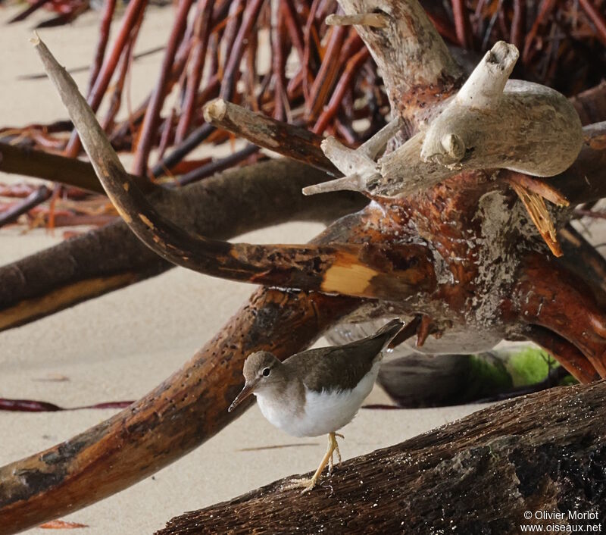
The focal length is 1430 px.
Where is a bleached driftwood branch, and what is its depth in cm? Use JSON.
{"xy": [479, 134], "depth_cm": 129.9}
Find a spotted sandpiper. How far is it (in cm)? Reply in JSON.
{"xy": [315, 389], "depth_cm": 134.1}
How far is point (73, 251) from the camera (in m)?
1.779
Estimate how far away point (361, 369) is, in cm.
139.3
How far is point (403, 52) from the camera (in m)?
1.537
